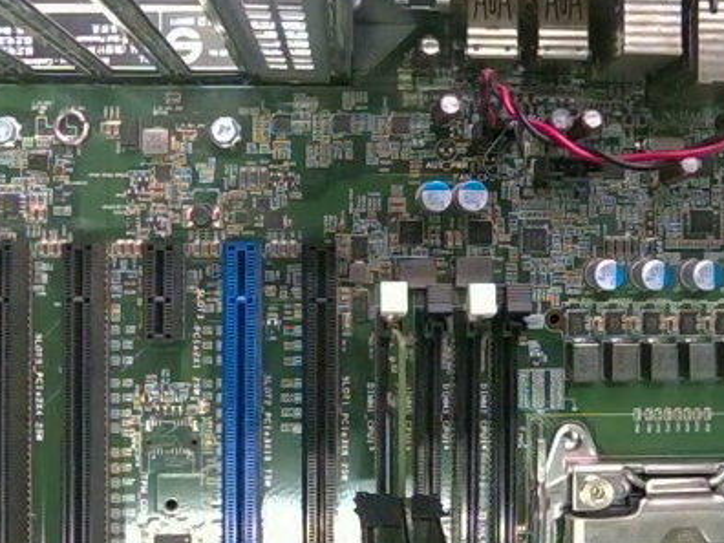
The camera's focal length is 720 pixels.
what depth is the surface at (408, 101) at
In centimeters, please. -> roughly 19.4 cm
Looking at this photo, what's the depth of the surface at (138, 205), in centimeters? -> roughly 19.3 cm
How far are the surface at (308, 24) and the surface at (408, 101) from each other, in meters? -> roughly 0.055 m
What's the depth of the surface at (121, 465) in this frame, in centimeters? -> roughly 19.4 cm
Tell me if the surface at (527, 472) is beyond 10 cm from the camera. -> yes
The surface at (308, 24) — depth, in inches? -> roughly 5.7 in
